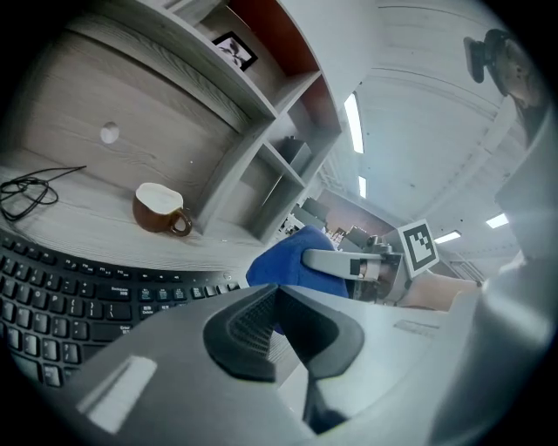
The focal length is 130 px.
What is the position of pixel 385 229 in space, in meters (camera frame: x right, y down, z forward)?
(4.167, 0.323, 4.248)

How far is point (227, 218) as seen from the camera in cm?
48.9

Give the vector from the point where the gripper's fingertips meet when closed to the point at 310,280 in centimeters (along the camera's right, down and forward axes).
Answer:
(3.5, 2.5, 5.3)

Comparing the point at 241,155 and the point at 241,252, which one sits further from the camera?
the point at 241,252

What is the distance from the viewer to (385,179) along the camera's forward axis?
9.092 feet

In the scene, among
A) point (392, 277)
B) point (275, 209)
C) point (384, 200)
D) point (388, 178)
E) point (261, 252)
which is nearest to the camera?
point (392, 277)

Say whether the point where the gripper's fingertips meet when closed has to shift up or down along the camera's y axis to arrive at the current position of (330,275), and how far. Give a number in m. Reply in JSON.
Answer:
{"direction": "down", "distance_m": 0.022}

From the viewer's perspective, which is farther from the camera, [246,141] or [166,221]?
[246,141]

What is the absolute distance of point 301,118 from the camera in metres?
0.440

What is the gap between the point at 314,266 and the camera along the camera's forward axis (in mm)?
164

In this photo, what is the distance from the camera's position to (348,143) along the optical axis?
2.625m

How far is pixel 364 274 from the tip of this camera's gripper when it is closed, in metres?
0.106

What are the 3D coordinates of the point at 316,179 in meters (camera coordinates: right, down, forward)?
(1.658, -1.777, 5.353)

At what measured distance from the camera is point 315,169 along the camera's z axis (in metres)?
0.469

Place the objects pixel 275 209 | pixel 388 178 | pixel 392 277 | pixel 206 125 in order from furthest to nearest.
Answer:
pixel 388 178
pixel 275 209
pixel 206 125
pixel 392 277

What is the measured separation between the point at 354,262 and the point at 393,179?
3.835 metres

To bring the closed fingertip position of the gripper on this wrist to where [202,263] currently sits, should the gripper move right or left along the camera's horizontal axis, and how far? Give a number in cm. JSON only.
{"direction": "left", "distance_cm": 15.1}

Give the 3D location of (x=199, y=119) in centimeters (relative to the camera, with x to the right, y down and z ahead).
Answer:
(-20.3, -26.2, 25.7)

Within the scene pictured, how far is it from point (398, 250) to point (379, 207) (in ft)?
18.613

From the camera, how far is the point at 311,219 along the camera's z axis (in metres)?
2.685

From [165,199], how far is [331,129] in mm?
602

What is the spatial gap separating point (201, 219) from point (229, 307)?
1.024 ft

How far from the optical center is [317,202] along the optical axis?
2838 millimetres

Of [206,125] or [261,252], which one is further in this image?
[261,252]

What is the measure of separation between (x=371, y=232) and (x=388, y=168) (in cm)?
290.3

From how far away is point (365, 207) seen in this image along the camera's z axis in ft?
15.312

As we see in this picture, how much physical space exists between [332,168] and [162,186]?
4867 mm
